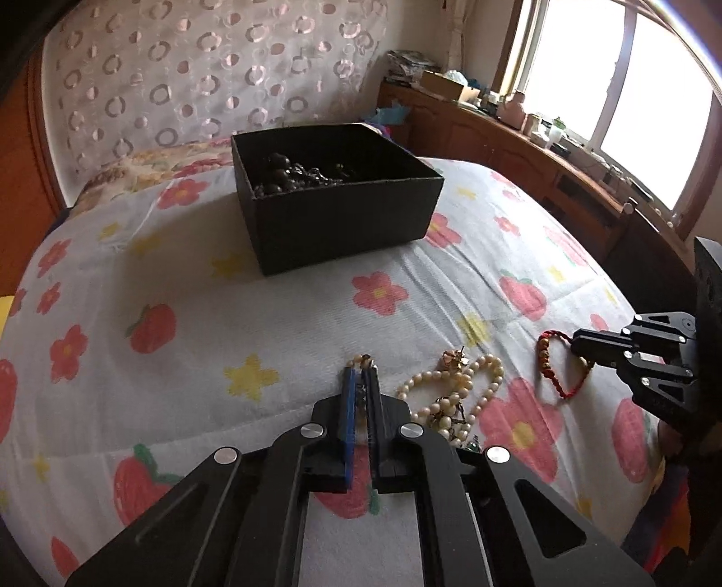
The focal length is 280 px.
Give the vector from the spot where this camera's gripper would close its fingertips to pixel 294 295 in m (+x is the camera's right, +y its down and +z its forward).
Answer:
(-0.039, -0.042, 0.031)

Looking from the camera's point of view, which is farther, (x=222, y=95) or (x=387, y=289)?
(x=222, y=95)

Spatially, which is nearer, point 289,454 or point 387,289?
point 289,454

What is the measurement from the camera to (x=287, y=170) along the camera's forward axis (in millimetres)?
186

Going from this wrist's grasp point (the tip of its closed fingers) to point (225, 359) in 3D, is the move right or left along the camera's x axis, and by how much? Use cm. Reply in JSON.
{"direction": "left", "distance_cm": 6.9}

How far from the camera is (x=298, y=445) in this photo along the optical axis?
0.233ft

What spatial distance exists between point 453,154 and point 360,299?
162.7 cm

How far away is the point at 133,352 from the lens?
4.62 inches

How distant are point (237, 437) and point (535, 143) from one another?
1.58 m

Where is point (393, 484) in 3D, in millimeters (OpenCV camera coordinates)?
(9, 49, 66)

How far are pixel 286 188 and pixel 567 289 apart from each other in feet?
0.88

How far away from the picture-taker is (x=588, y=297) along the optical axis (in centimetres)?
21.8

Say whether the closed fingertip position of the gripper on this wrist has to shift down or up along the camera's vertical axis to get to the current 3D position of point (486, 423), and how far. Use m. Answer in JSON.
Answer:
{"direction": "down", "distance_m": 0.027}

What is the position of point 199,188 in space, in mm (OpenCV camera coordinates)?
(-162, -119, 226)

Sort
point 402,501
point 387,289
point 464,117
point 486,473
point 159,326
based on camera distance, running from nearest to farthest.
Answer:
point 486,473 → point 402,501 → point 159,326 → point 387,289 → point 464,117

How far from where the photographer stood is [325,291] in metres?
0.17

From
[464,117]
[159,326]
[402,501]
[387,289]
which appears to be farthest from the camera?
[464,117]

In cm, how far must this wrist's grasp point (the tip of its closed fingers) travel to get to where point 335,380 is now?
1.2

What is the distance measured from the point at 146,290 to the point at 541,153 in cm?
145.0

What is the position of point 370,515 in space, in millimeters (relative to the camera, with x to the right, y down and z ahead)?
(4, 88, 93)

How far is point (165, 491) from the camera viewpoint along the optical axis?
80mm

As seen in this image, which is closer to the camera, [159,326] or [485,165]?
[159,326]

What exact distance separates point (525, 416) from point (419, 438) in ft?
0.33

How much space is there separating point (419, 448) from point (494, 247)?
0.22 metres

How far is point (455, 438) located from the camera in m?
0.12

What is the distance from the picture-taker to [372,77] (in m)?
1.56

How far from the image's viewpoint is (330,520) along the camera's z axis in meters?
0.09
